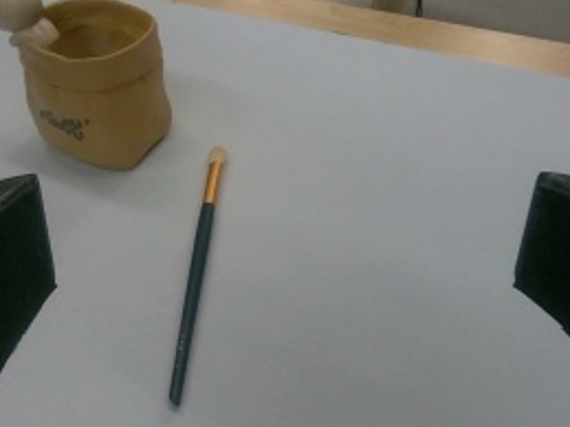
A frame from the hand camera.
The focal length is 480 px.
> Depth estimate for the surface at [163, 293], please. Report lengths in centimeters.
about 23.0 centimeters
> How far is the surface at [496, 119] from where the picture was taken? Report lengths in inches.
about 13.1 inches
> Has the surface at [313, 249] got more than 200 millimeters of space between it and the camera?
yes
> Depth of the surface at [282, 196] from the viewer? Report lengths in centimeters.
about 27.8 centimeters
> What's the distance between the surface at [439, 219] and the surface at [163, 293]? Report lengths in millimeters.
about 152 millimeters
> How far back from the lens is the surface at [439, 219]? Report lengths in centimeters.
about 26.9 centimeters
